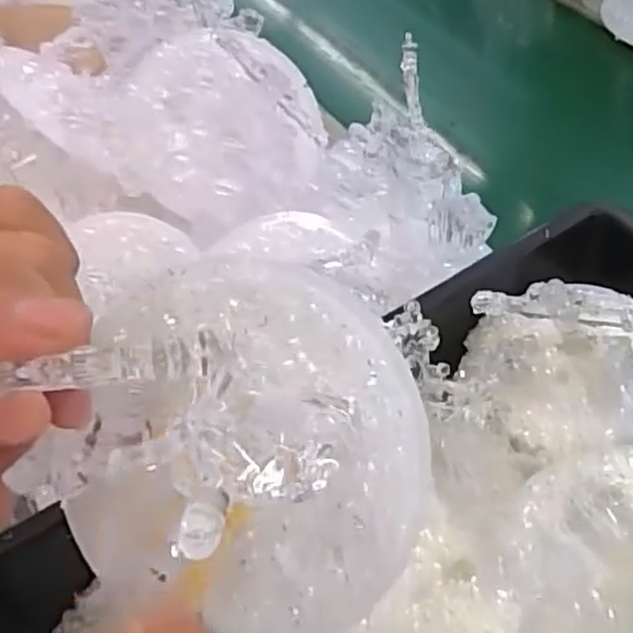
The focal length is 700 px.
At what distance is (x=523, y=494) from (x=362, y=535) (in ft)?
0.377

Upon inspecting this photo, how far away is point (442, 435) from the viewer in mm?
404

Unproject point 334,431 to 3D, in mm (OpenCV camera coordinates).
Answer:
(7, 36, 221)

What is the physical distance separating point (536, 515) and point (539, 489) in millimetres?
11

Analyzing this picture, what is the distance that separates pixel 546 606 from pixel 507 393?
0.119 metres

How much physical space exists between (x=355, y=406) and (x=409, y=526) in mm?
41

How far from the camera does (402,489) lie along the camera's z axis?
216mm

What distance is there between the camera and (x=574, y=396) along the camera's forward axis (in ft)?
1.186

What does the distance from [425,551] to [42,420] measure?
0.212m

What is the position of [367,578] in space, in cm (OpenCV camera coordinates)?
(1.7, 8.2, 21.9)

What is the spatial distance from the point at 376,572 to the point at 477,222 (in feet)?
0.922

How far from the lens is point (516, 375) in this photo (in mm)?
377

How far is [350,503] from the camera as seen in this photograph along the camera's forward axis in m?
0.220

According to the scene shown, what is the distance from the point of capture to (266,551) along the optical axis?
0.227 m

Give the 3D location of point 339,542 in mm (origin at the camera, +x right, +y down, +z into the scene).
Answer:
(8, 71, 221)

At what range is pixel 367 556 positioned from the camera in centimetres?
21.8

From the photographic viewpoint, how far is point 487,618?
29.5cm

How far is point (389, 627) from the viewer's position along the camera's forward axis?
0.306 m
